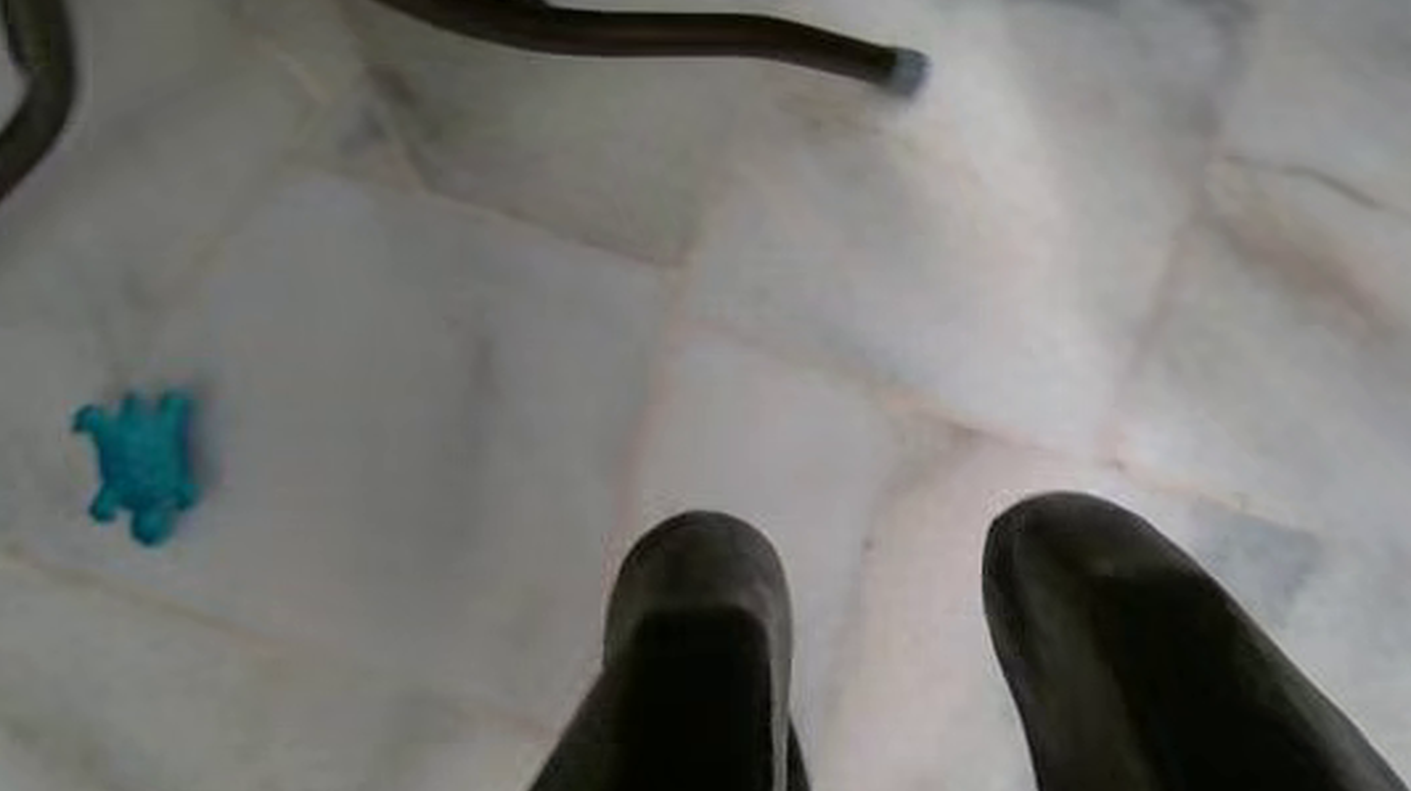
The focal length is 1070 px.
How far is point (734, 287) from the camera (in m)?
0.652
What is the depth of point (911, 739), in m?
0.636
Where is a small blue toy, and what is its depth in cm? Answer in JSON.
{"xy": [144, 466], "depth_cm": 63.5}
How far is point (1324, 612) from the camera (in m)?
0.635
